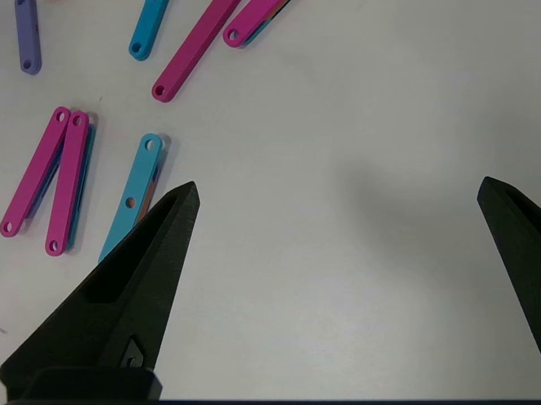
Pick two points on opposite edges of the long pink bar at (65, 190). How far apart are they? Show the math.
True span ≈ 12.8 cm
Edge pixels: (54, 255), (80, 111)
Span in pixels = sqrt((80 - 54)^2 + (255 - 111)^2) = 146 px
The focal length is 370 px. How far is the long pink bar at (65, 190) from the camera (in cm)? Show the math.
Depth = focal length * true span / span in pixels = 370 * 12.8 / 146 = 32.4 cm
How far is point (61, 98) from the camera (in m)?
0.347
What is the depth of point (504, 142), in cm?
24.4
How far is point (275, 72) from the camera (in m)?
0.293
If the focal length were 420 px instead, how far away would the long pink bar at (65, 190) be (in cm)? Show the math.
Depth = focal length * true span / span in pixels = 420 * 12.8 / 146 = 36.8 cm
